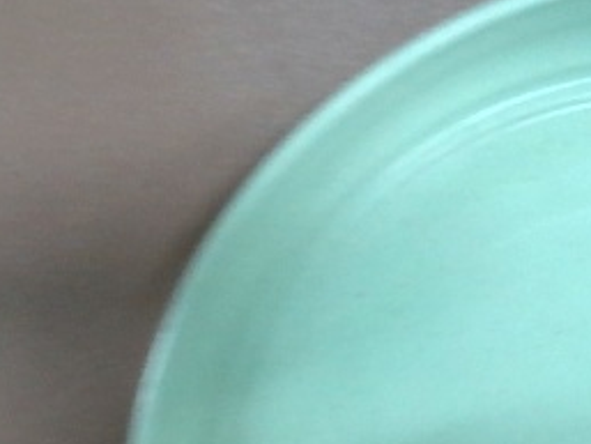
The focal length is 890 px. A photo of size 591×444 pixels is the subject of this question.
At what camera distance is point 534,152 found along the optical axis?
0.555 ft

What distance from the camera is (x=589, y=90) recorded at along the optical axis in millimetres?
166

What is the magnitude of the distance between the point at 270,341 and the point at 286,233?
0.022 metres

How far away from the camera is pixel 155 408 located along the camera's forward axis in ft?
0.511

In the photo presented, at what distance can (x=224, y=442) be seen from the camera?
0.172m

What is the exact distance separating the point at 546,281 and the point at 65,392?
99mm

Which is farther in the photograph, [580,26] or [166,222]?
[166,222]

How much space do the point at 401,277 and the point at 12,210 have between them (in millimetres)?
77

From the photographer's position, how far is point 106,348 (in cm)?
18.0

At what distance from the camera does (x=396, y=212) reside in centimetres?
17.1

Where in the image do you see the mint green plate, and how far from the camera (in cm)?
(564, 143), 16.9 cm

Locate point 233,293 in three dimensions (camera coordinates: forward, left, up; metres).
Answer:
(0.164, 0.011, -0.013)

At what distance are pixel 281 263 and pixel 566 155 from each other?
5.7 cm

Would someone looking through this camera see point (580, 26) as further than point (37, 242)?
No

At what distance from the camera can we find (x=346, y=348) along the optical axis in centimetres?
17.4

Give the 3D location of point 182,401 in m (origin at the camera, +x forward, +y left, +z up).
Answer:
(0.162, 0.021, -0.033)

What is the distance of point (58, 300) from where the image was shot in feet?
0.587
